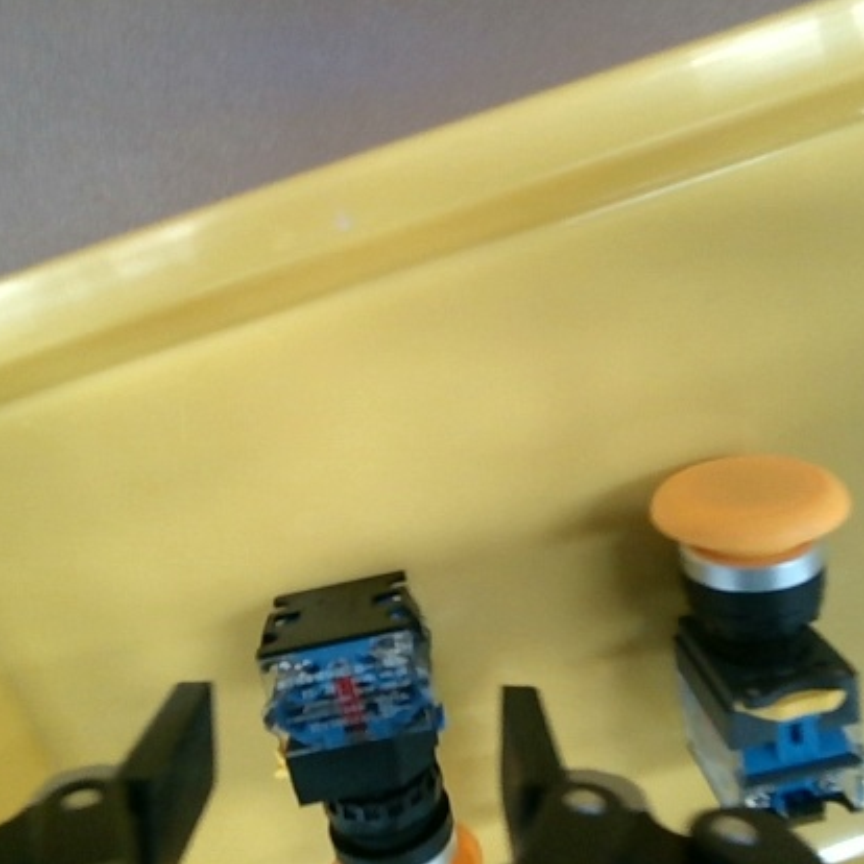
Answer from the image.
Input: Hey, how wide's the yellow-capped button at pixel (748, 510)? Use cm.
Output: 3.9 cm
